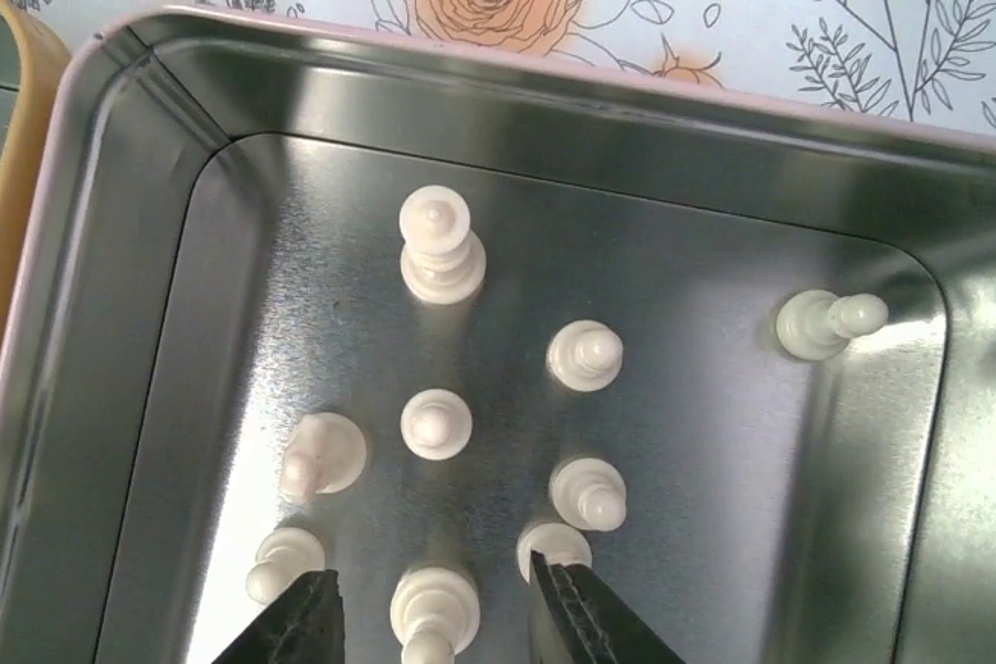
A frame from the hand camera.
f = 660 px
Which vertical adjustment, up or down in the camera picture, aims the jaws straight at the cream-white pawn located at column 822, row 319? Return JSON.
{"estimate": "up"}
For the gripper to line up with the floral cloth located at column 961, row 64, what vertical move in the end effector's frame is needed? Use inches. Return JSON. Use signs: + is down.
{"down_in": -2.8}
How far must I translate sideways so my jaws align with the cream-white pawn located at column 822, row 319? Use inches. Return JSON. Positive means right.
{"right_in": 3.1}
